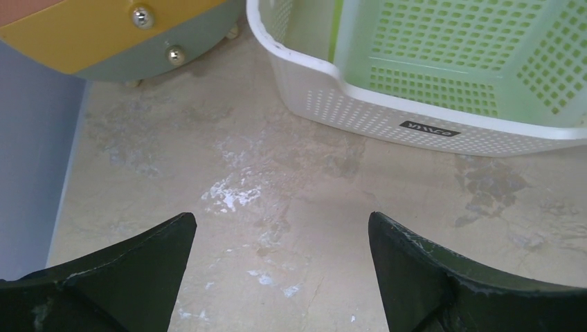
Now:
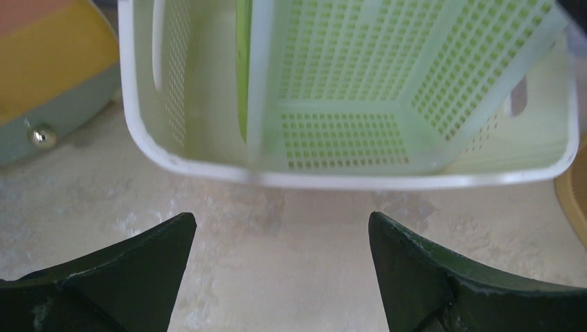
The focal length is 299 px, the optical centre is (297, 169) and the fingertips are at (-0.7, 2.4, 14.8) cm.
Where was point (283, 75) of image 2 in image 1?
[379, 26]
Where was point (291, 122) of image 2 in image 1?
[379, 74]
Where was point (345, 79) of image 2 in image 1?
[443, 40]
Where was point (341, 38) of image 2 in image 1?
out of view
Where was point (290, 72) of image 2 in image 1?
[386, 24]
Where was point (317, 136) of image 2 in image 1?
[402, 91]
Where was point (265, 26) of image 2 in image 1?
out of view
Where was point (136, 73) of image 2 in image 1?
out of view
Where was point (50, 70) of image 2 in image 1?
out of view
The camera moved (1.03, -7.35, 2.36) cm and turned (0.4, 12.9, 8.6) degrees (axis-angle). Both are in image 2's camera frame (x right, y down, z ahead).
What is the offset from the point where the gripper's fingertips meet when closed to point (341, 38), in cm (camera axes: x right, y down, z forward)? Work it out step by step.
Match in image 1: out of view, so can't triangulate
Estimated depth: about 32.8 cm
Right of the camera = (x - centre x) * depth / focal length = (341 - 297) * 32.8 / 299 = 4.8 cm
Down from the camera = (y - centre y) * depth / focal length = (38 - 169) * 32.8 / 299 = -14.4 cm
From the fingertips = (right, down, depth) - fingertips = (4.8, -14.4, 32.8) - (-0.7, 2.4, 14.8) = (5.5, -16.8, 18.0) cm
Would the fingertips close on that exact spot? no
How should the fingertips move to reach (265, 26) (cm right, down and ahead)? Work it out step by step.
Match in image 1: out of view, so can't triangulate
Estimated depth: about 22.6 cm
Right of the camera = (x - centre x) * depth / focal length = (265 - 297) * 22.6 / 299 = -2.4 cm
Down from the camera = (y - centre y) * depth / focal length = (26 - 169) * 22.6 / 299 = -10.8 cm
From the fingertips = (right, down, depth) - fingertips = (-2.4, -10.8, 22.6) - (-0.7, 2.4, 14.8) = (-1.7, -13.2, 7.8) cm
Would the fingertips close on that exact spot? no
